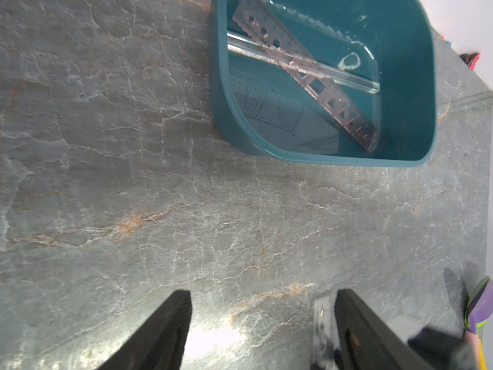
Question: For a straight-on approach to the dark teal storage box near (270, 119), what lateral and vertical repositioning does the gripper need first?
(a) 1.1 cm to the right, 4.7 cm up
(b) 1.1 cm to the right, 4.7 cm down
Answer: (a)

Question: lateral offset of the smoky brown straight ruler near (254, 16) from the end effector's fingertips.
Answer: 0.5 cm to the left.

Question: find the forward offset of the dark teal storage box from the fingertips along the gripper's pointing direction
(a) 28.5 cm
(b) 7.4 cm
(c) 3.8 cm
(d) 14.5 cm
Answer: (d)

Question: Up or down, in the image from the gripper's camera, to point the fingers at the smoky brown straight ruler?
(a) up
(b) down
Answer: (a)

